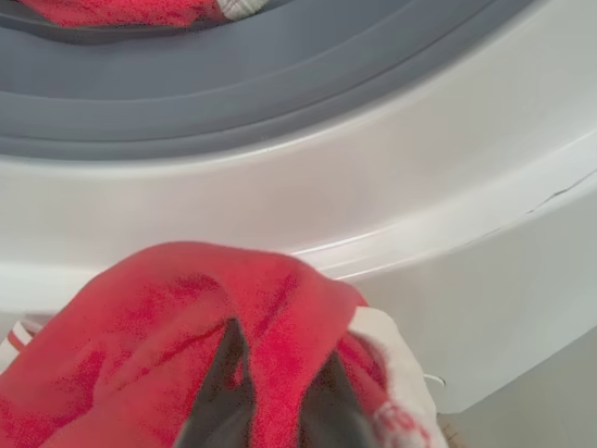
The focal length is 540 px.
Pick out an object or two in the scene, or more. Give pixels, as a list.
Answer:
- fabric [100, 398]

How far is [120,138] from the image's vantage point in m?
0.184

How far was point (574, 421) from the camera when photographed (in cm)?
50.7

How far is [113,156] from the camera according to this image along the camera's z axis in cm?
18.9

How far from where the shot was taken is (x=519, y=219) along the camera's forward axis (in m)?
0.217

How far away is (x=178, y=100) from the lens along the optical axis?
0.179 m

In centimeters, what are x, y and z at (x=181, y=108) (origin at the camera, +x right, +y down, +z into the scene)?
(-4.0, -3.9, 17.9)

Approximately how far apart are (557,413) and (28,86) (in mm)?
525

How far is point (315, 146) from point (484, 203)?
3.00 inches

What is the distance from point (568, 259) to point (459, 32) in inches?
5.57

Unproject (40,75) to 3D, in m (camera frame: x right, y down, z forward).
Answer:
(-0.090, -0.052, 0.182)

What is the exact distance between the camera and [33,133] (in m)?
0.177

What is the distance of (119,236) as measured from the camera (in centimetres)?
22.6

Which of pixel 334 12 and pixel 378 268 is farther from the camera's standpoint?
pixel 378 268

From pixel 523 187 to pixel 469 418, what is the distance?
337 mm

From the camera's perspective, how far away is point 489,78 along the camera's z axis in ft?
0.585
